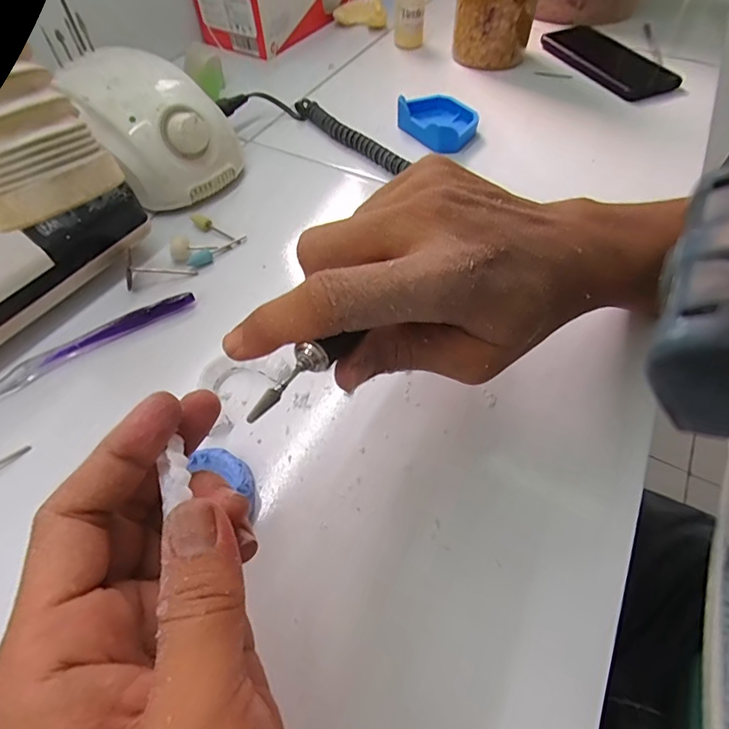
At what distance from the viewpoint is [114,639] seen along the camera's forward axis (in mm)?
140

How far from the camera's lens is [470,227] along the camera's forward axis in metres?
0.173

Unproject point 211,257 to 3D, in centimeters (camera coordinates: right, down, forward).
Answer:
(-11.6, -8.1, 35.1)

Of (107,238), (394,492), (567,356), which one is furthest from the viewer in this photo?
(107,238)

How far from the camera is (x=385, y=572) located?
9.13 inches

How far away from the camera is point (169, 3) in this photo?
597 millimetres

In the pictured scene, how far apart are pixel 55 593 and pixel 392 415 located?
0.574ft

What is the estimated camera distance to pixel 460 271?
162 millimetres

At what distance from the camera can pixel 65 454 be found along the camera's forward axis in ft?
0.951

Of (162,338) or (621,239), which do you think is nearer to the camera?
(621,239)

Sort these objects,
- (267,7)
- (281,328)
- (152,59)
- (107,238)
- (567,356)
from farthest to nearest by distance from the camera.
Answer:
(267,7)
(152,59)
(107,238)
(567,356)
(281,328)

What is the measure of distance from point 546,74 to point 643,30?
0.712 ft

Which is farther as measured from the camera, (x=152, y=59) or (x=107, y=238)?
(x=152, y=59)

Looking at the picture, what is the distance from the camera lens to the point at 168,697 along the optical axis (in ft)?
0.392

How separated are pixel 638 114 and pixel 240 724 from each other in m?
0.610

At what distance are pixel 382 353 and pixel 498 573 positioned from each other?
129 millimetres

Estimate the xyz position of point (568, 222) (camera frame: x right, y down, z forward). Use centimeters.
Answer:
(9.7, -6.7, 21.2)

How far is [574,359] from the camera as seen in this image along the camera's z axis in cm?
29.0

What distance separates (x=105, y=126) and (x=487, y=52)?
413mm

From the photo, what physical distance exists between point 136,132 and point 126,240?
0.084m

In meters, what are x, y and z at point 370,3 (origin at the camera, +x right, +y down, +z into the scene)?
(0.008, -0.467, 0.579)

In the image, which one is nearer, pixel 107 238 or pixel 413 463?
pixel 413 463

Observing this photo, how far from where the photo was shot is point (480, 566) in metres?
0.232
